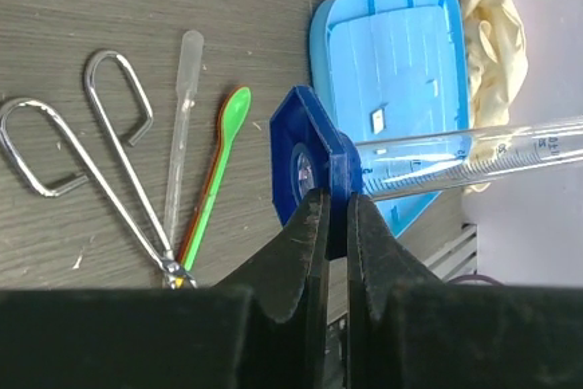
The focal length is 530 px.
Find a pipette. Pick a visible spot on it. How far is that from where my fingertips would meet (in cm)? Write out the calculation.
Where the fingertips would meet: pixel (333, 203), depth ≈ 14.9 cm
Pipette: pixel (195, 40), depth ≈ 31.1 cm
Ahead = object depth - fingertip depth = 31.1 - 14.9 = 16.2 cm
Right of the fingertips ≈ -8.5 cm
Down from the fingertips ≈ -7.8 cm
Total distance = √(ahead² + right² + down²) = √(16.2² + (-8.5)² + (-7.8)²) = 19.9 cm
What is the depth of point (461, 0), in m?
0.738
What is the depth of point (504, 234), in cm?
80.7
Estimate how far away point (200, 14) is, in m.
0.321
